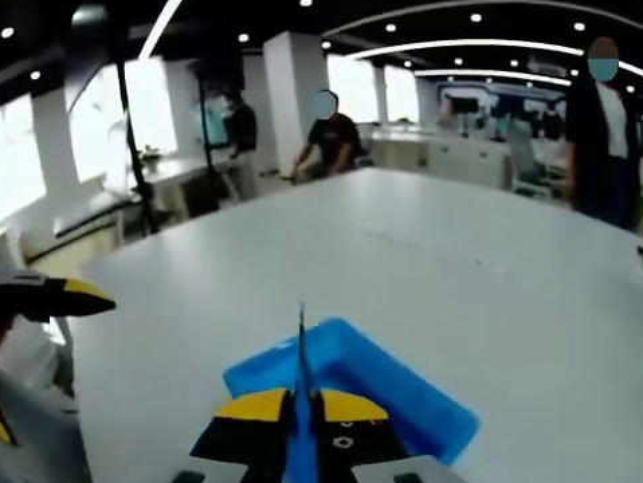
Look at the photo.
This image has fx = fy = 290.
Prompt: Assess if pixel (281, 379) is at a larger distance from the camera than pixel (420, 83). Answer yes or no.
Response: no

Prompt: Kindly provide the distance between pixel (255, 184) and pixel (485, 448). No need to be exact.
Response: The distance is about 2.36 m.

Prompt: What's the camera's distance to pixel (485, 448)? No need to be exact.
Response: About 0.16 m from the camera.

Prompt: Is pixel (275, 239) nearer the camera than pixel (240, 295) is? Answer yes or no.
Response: no

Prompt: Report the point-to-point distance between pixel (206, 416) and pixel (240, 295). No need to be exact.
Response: That's roughly 0.21 m.

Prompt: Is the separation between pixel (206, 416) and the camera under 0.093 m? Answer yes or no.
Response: no

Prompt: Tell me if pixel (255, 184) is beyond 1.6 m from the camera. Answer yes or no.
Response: yes

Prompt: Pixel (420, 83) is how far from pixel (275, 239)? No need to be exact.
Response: 6.61 m or so.

